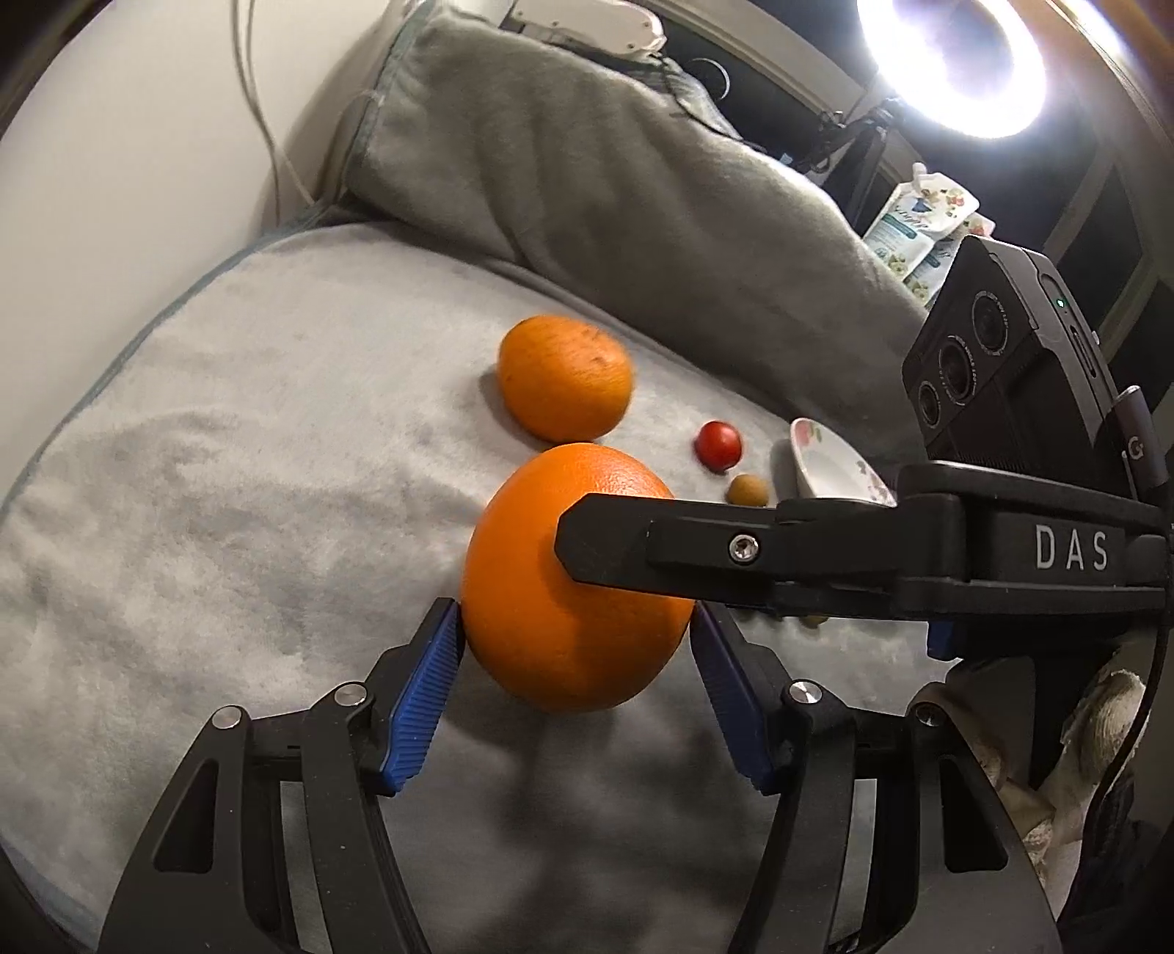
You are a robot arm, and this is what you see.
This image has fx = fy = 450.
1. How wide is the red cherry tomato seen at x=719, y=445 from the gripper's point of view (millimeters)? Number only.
33
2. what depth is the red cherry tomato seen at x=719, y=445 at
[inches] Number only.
11.1
